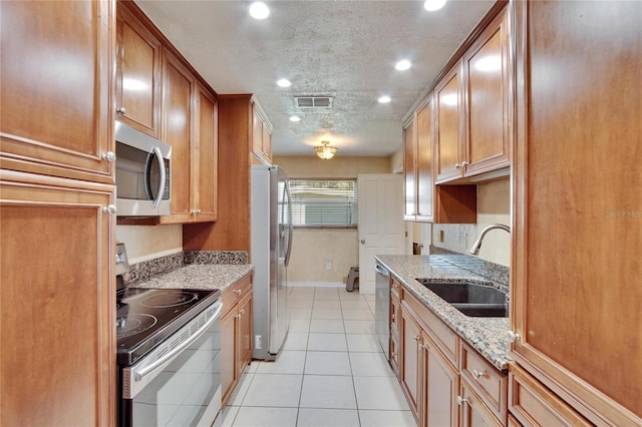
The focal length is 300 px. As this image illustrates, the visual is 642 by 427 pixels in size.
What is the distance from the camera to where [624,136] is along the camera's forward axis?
0.60 metres

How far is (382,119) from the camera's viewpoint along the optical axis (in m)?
3.41

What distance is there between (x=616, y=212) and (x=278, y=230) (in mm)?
2354

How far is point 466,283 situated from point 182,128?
90.1 inches

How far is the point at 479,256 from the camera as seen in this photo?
2332 mm

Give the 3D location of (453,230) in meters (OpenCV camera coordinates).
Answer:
(1.27, 0.16, 2.87)

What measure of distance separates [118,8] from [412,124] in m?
2.44

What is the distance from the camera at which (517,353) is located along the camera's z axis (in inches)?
35.7

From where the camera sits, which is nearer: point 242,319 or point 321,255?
point 242,319

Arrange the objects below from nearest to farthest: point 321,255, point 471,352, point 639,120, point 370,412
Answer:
1. point 639,120
2. point 471,352
3. point 370,412
4. point 321,255

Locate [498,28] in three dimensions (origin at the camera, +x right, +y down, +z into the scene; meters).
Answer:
(0.90, -0.94, 1.52)

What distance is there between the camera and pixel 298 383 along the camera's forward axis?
2.38 metres

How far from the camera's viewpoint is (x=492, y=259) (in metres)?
2.17

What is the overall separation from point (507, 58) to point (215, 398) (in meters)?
2.40

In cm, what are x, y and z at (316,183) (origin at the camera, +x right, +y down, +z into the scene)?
(-8, -55, 555)

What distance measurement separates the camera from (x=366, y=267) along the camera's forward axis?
5062mm

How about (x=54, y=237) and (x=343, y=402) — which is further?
(x=343, y=402)

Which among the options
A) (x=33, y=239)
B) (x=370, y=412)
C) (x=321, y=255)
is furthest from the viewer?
(x=321, y=255)

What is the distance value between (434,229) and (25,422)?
130 inches

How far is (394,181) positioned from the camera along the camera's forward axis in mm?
5082

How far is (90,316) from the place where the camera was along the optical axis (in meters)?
0.89

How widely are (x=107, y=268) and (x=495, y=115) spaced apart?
1839mm

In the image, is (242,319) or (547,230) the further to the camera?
(242,319)
